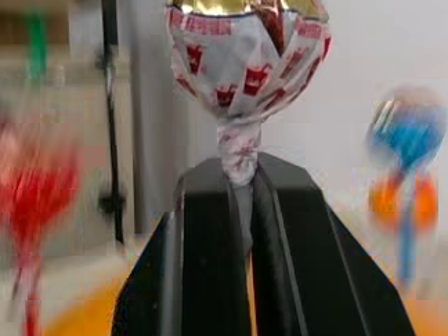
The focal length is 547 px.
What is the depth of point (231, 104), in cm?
8.6
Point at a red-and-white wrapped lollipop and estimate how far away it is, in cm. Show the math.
Pixel: (245, 42)
Endpoints: (185, 89), (325, 11)
Apparent span = √((325 − 185)² + (89 − 11)²) = 160 px
Real span ≈ 2.6 cm
Distance = focal length × real span ÷ apparent span = 547 × 2.6 ÷ 160 = 8.9 cm
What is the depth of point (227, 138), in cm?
8.9
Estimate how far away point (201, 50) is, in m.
0.085
